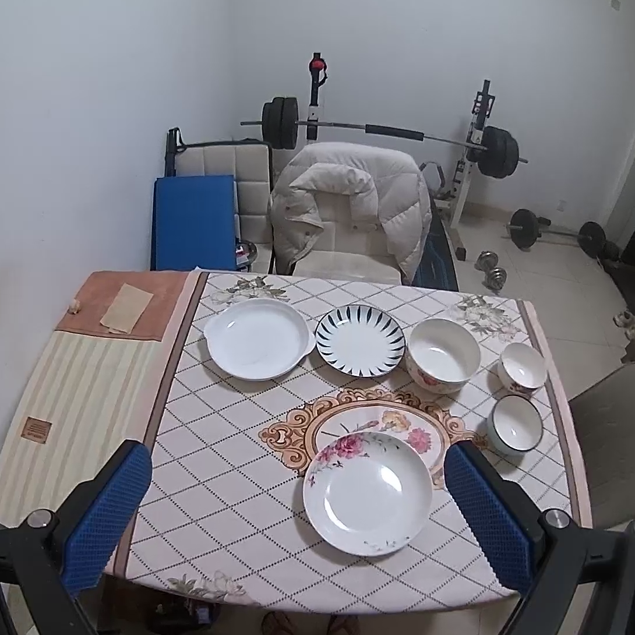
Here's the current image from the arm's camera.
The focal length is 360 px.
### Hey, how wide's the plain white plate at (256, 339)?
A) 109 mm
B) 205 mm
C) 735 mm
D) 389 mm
B

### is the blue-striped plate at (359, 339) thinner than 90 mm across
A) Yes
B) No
B

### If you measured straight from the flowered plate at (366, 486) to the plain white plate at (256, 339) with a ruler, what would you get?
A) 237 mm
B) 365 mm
B

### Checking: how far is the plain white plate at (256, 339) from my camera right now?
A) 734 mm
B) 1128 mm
A

